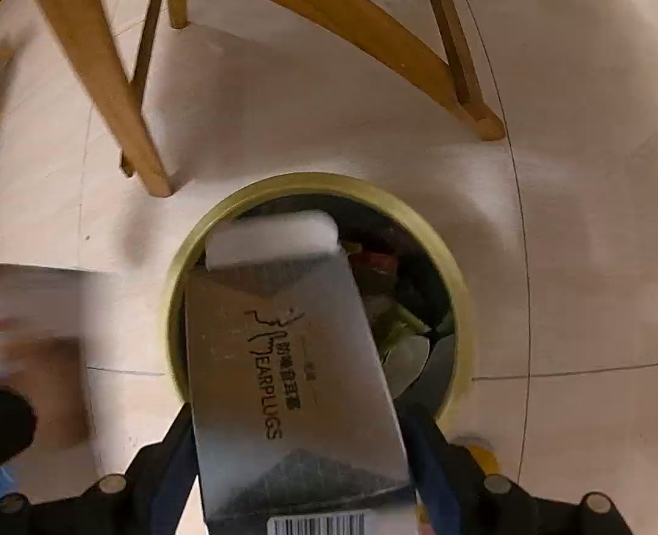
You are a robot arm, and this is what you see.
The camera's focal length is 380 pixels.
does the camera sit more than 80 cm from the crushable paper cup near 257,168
I don't see a crushable paper cup.
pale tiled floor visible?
yes
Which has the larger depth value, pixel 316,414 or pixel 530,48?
Pixel 530,48 sits farther back.
